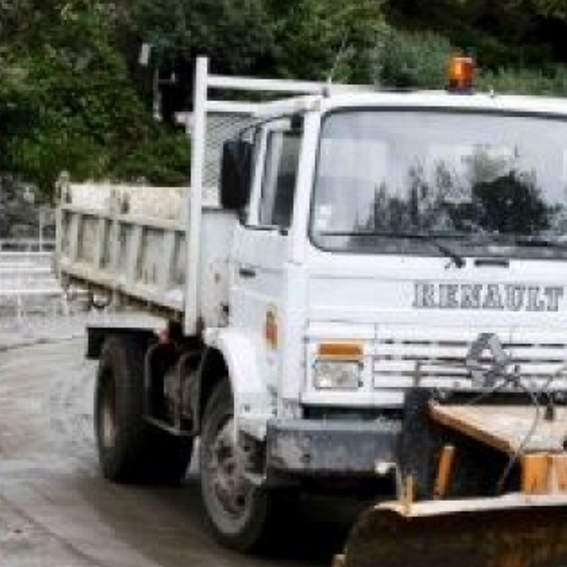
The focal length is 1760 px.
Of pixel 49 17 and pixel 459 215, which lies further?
pixel 49 17

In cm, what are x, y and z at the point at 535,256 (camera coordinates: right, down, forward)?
(125, -13, 868)

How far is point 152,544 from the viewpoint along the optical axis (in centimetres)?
951

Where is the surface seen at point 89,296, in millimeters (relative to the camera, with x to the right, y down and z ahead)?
(-1395, 90, 12632)

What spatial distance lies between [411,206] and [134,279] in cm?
295

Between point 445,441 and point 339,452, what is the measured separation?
52 centimetres

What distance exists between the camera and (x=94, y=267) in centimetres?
1226

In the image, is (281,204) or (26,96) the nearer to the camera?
(281,204)

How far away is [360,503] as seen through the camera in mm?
10356

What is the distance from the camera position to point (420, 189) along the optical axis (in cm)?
868

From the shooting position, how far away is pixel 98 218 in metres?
12.3

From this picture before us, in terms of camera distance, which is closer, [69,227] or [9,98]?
[69,227]

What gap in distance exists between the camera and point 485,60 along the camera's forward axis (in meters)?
45.5

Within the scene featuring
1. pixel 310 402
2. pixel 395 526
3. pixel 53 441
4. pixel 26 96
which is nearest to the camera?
pixel 395 526

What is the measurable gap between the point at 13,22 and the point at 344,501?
24.0m

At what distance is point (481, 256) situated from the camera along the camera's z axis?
8.54 metres

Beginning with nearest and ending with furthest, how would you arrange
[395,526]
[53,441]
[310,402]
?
[395,526]
[310,402]
[53,441]

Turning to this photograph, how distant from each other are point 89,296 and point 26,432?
1.54 m

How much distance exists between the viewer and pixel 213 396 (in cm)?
944

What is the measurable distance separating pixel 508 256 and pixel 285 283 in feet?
3.67

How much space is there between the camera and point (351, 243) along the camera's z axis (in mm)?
8527

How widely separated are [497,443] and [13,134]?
2491 cm

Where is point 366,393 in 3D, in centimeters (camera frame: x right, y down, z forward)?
(40, 53, 845)
